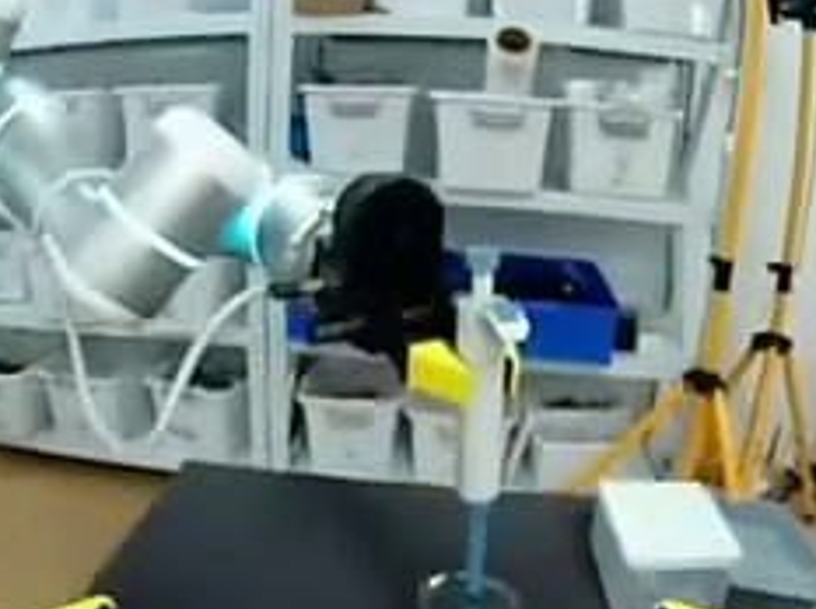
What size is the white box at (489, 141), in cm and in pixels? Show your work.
Actual size ≈ 25.6 cm
Opposite edges: (438, 136), (546, 148)
Size in the image = √((546 − 438)² + (148 − 136)²) = 109 px
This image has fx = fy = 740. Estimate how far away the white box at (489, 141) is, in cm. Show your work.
Distance = focal length × actual size / size in the image = 740 × 25.6 / 109 = 173.8 cm
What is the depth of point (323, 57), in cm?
212.9
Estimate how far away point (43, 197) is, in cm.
55.0
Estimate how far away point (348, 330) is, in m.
0.46
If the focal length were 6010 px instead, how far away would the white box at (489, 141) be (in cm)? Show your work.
Distance = focal length × actual size / size in the image = 6010 × 25.6 / 109 = 1411.5 cm
